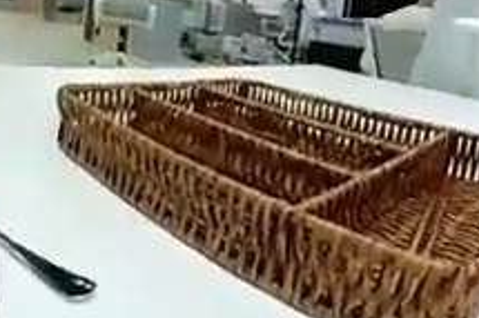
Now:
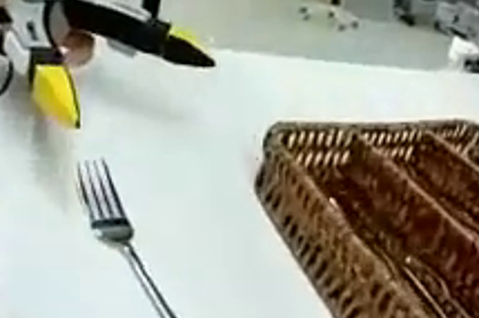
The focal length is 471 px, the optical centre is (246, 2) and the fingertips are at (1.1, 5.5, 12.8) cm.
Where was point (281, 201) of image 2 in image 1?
[81, 141]
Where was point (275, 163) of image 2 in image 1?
[69, 112]
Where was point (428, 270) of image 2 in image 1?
[224, 174]
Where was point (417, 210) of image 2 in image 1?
[199, 132]
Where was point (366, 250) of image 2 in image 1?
[172, 156]
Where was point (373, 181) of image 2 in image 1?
[159, 124]
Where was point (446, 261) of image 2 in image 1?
[234, 161]
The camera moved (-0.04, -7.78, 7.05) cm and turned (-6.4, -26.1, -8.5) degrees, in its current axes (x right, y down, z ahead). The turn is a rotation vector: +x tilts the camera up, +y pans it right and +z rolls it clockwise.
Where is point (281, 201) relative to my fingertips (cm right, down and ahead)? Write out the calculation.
Match in image 1: (81, 141)
Lens distortion: large, but it mostly cancels out here
Corrected for the turn = (81, 141) rotated by (6.4, 26.1, 8.5) degrees = (289, 70)
Shift in y = 70 - 201 = -131 px
Pixels from centre = 70 - 2 = 68 px
Depth = (focal length * move down - pixels from centre * move ahead) / shift = (471 * (-7.78) - 68 * 7.05) / (-131) = (-3664.38 - 479.4) / (-131) = -4143.78 / (-131) = 31.6 cm
Right of the camera ~ 2.5 cm
Down from the camera ~ 14.3 cm
Offset = (right, down, depth) - fingertips = (2.5, 14.3, 31.6) - (1.1, 5.5, 12.8) = (1.4, 8.8, 18.8) cm
Would closing now pinch that exact spot? no
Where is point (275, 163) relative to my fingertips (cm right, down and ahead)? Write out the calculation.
Match in image 1: (69, 112)
Lens distortion: large, but it mostly cancels out here
Corrected for the turn = (69, 112) rotated by (6.4, 26.1, 8.5) degrees = (283, 42)
Shift in y = 42 - 163 = -121 px
Pixels from centre = 42 - 2 = 40 px
Depth = (focal length * move down - pixels from centre * move ahead) / shift = (471 * (-7.78) - 40 * 7.05) / (-121) = (-3664.38 - 282) / (-121) = -3946.38 / (-121) = 32.6 cm
Right of the camera ~ 2.1 cm
Down from the camera ~ 11.6 cm
Offset = (right, down, depth) - fingertips = (2.1, 11.6, 32.6) - (1.1, 5.5, 12.8) = (1.0, 6.1, 19.8) cm
Would closing now pinch that exact spot? no
